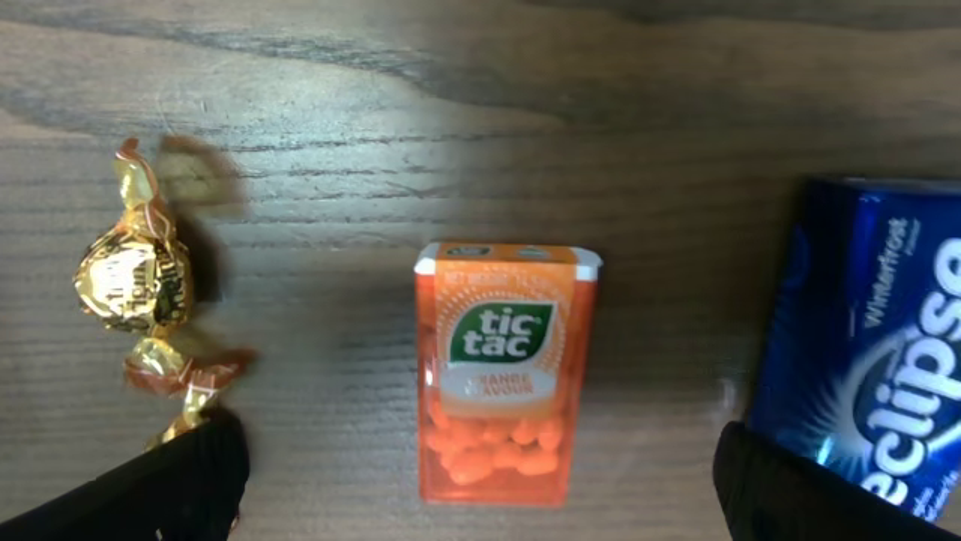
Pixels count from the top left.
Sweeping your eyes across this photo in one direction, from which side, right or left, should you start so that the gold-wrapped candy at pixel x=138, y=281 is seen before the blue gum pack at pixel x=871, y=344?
Left.
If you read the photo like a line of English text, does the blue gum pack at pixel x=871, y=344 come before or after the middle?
After.
